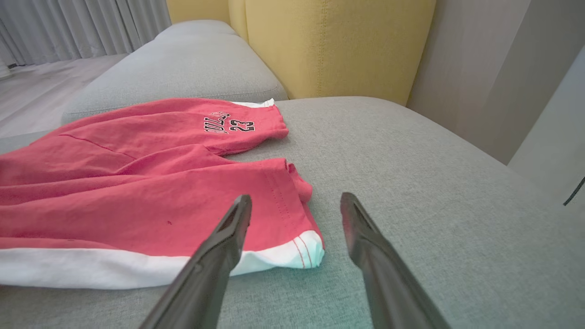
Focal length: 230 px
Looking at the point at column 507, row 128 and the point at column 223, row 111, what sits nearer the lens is the point at column 223, row 111.
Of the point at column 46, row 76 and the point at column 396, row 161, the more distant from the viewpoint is the point at column 46, row 76.
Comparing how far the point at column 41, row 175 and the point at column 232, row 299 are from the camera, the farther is the point at column 41, row 175.
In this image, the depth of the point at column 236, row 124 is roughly 29.0 cm.
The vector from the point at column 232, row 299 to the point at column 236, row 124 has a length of 21.5 cm.
